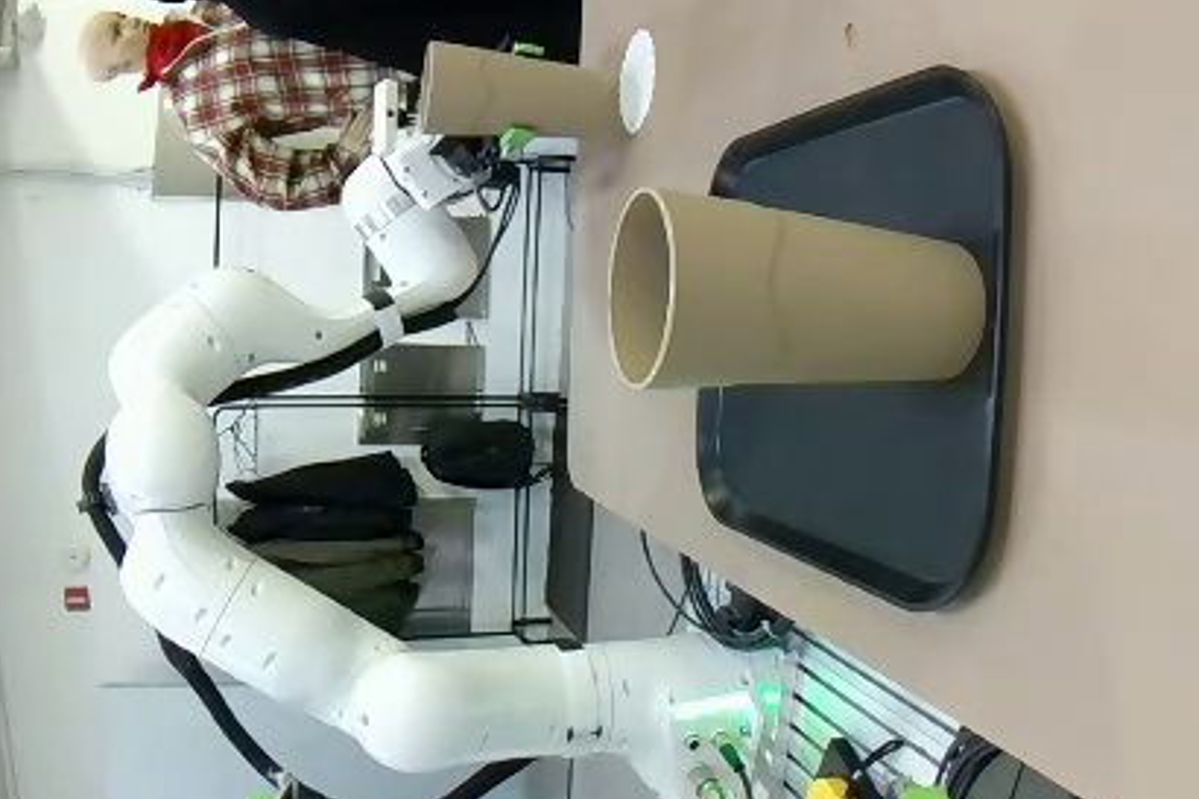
Prompt: If this photo were mirrored left to right, would the part of the tray at <864, 478> end up on the left half?
Response: Yes.

Prompt: Which way, right or left, should the robot turn its wrist to bring the tray at <864, 478> to the middle of the picture?
Response: Right.

